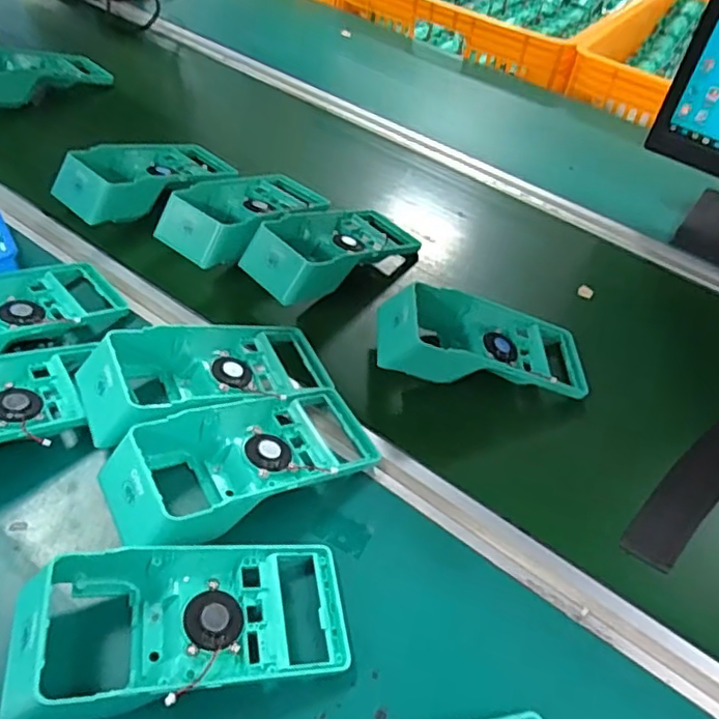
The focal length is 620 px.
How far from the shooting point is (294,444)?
18.11 inches

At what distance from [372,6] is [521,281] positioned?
2.460 feet

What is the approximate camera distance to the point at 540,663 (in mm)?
396

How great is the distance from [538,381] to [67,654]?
39.8cm

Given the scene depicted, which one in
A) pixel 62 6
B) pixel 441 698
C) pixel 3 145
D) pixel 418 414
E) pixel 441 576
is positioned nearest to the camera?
pixel 441 698

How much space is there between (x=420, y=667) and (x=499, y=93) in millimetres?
896

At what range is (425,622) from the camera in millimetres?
406

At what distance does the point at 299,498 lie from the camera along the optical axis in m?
0.444

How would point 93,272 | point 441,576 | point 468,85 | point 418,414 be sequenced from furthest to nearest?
point 468,85 → point 93,272 → point 418,414 → point 441,576

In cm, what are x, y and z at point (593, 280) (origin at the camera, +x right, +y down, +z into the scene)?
(25.6, -8.7, 67.5)

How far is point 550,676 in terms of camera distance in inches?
15.38

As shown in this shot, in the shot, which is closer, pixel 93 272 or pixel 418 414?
pixel 418 414

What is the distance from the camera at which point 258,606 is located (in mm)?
384

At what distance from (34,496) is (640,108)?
97.7cm

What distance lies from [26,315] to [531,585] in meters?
0.455

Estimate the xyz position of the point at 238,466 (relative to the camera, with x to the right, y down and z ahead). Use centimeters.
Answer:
(-8.7, 7.7, 44.2)

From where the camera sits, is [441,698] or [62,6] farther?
[62,6]

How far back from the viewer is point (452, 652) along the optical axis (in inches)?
15.59

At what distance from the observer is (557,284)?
0.673m

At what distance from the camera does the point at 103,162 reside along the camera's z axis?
2.156 ft

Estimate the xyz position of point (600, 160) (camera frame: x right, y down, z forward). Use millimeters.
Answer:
(330, -273, 843)

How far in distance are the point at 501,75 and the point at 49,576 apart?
1.031 metres
